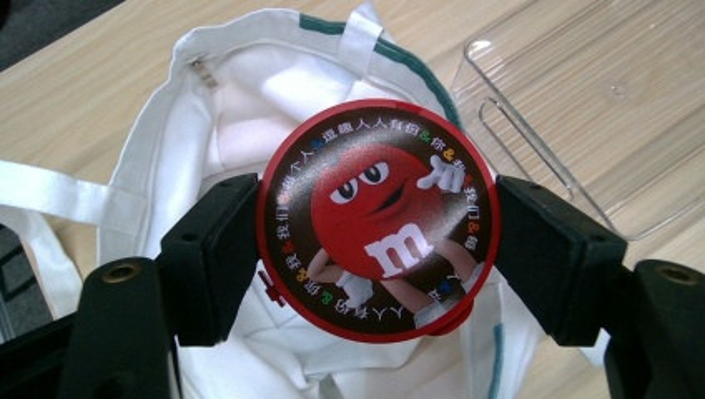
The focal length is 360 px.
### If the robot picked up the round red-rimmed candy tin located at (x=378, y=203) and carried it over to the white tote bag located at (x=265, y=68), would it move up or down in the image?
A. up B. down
A. up

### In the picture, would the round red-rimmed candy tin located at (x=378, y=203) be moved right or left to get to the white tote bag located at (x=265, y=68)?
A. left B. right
A. left

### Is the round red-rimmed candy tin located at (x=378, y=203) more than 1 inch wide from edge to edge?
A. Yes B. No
A. Yes

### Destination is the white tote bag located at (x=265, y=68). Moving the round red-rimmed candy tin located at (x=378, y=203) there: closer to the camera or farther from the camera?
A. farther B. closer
A. farther

